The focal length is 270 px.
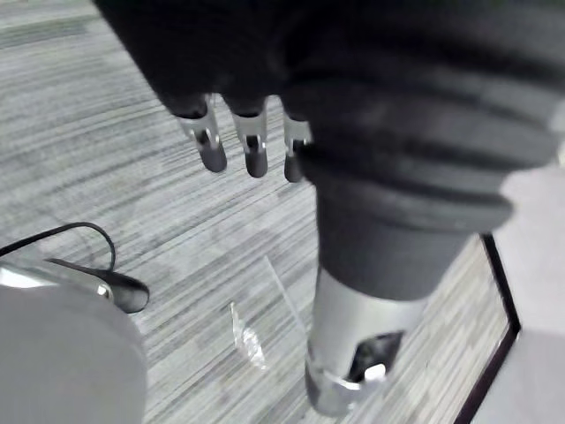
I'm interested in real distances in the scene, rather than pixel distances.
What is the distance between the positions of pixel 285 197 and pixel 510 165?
26.44 inches

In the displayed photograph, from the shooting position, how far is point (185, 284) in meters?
0.578

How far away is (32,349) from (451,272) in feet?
4.172

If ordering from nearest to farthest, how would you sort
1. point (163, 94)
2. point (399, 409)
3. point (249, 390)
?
point (163, 94) → point (249, 390) → point (399, 409)

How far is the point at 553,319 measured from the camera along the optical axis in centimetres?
118.8

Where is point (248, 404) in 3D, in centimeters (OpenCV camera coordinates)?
(-9.7, 43.6, 63.5)

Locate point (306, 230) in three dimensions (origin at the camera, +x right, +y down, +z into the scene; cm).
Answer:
(4.8, 3.1, 74.5)

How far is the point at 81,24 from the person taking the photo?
511 mm

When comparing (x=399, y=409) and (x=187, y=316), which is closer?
(x=187, y=316)

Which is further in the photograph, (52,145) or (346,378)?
(52,145)

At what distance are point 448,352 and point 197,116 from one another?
1.293 meters

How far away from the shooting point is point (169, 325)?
0.558 metres

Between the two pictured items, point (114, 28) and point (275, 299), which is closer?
point (114, 28)

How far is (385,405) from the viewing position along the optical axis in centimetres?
86.1

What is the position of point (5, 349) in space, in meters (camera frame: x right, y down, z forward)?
(-0.164, 0.075, 0.151)

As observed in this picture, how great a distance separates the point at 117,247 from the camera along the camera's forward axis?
0.519 m

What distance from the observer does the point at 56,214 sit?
476mm

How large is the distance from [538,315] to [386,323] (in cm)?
166.7

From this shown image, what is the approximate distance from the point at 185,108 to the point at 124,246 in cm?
52.2

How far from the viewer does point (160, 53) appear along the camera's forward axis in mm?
64

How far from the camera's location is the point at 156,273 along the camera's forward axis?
550 mm

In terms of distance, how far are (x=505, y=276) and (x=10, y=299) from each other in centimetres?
177.6

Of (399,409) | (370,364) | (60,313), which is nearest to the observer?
(370,364)
